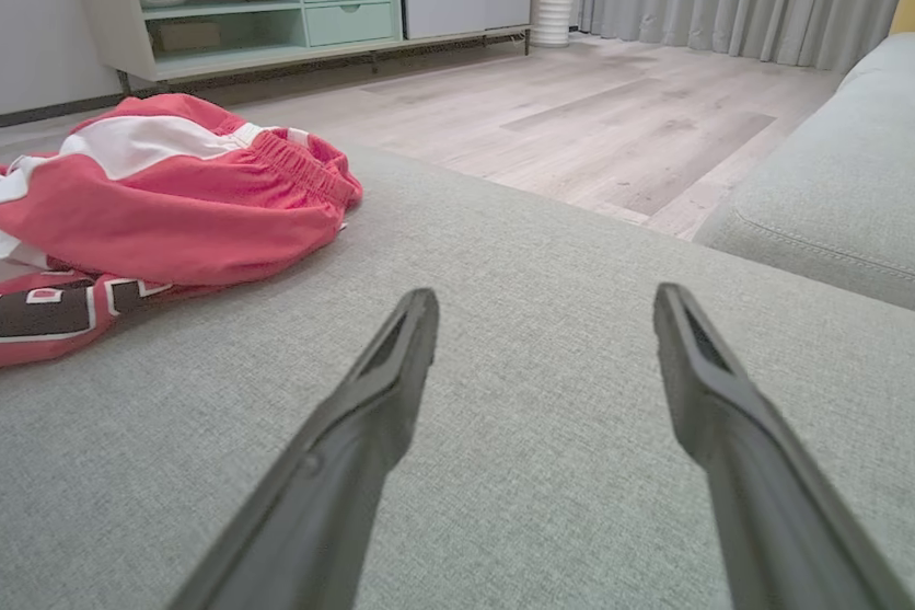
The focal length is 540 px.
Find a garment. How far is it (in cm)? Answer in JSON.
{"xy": [184, 200], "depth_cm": 27.7}
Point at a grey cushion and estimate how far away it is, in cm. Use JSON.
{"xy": [48, 480], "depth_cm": 20.6}
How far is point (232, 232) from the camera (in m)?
0.29
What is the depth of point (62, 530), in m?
0.19
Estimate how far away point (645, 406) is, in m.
0.24
